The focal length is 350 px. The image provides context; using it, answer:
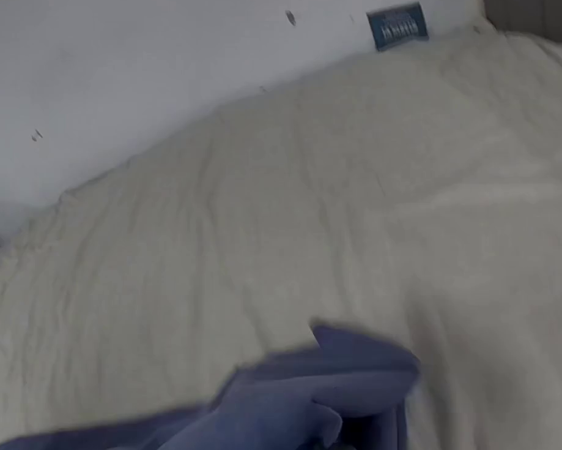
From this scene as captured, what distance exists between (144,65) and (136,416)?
1059 mm

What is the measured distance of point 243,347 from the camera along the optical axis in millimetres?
308

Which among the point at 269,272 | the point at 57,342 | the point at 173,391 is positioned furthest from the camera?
the point at 57,342

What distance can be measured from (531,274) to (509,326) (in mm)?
57

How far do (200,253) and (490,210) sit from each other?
34.8cm

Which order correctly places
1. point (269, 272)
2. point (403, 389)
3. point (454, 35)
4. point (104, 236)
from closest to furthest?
point (403, 389) < point (269, 272) < point (104, 236) < point (454, 35)

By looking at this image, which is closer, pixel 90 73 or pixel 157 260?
pixel 157 260

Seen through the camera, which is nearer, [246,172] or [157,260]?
[157,260]

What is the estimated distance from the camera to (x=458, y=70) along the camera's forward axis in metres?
0.60

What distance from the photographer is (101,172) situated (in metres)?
1.21

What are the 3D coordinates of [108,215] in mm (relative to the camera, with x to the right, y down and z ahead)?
(-386, -36, 731)

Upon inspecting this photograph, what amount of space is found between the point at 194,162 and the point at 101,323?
0.40m

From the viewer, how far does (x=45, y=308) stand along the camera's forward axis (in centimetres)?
55.3

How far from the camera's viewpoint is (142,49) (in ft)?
3.26

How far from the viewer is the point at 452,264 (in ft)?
0.93

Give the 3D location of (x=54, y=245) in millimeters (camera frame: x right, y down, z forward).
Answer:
(-580, 25, 781)

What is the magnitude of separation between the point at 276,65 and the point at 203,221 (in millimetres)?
753

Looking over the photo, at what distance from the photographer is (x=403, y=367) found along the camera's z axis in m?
0.23

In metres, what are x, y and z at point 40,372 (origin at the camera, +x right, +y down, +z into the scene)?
(-0.374, 0.196, 0.418)

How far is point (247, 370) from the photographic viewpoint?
282mm

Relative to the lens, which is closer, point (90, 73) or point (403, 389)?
point (403, 389)

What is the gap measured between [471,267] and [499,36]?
2.646 ft

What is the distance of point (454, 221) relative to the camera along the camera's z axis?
12.55 inches
